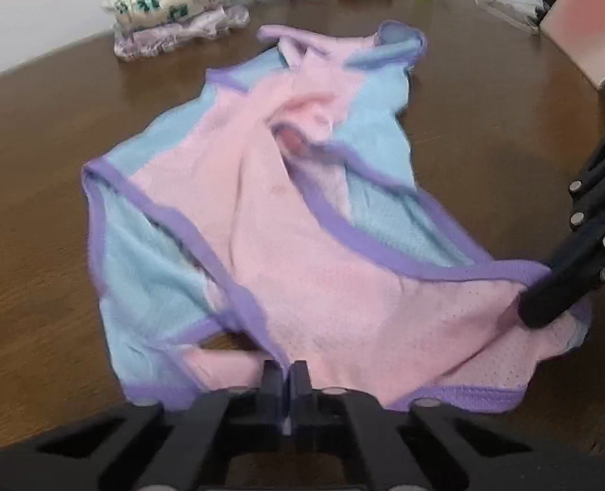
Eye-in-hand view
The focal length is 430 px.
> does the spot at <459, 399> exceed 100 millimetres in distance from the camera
yes
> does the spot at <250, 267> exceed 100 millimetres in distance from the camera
yes
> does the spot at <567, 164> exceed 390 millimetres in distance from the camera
no
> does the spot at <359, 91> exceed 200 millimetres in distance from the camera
yes
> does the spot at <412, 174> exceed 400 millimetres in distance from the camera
no
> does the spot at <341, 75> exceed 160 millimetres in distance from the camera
yes
